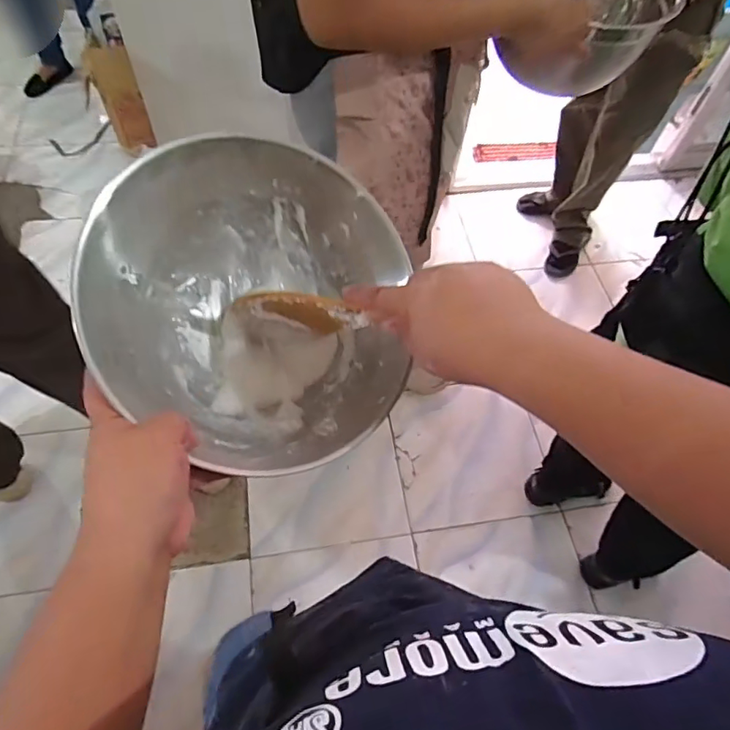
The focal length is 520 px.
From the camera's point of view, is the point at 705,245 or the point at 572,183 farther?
the point at 572,183

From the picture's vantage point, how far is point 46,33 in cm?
199.6

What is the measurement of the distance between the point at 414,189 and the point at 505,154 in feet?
5.22

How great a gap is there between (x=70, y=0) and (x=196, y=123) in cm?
123.4

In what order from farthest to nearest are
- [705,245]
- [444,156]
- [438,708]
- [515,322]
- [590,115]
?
[590,115], [444,156], [705,245], [515,322], [438,708]

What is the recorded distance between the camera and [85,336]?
0.32 meters

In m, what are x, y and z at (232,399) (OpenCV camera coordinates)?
(-0.111, 0.029, 0.439)

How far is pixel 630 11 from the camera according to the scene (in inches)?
30.34

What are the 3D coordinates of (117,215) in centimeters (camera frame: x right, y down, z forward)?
(-16.2, -9.8, 34.3)

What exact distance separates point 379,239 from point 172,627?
1.07 m

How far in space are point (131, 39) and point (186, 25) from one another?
0.13 m

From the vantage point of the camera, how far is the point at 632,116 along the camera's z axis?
1336 mm

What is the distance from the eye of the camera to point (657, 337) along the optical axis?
26.97 inches

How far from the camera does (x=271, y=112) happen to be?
1337 mm

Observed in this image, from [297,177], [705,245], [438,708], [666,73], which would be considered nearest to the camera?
[438,708]

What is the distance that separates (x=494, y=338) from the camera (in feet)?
1.03

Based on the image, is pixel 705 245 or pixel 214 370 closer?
pixel 214 370

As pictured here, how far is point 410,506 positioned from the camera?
132.8cm

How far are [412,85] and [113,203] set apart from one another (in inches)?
20.85

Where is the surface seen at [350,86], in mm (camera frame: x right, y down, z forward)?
(-20, -382, 719)

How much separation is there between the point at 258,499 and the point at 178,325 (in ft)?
3.14

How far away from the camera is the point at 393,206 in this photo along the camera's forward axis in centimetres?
87.0
